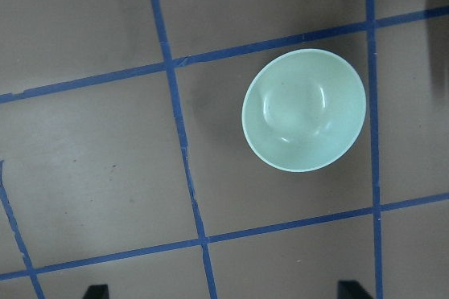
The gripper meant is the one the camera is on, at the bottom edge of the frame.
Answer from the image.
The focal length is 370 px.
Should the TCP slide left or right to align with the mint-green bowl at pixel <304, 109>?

right

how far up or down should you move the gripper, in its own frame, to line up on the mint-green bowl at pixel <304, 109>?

8.1 centimetres up

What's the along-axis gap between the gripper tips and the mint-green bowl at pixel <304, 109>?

about 30.6 centimetres

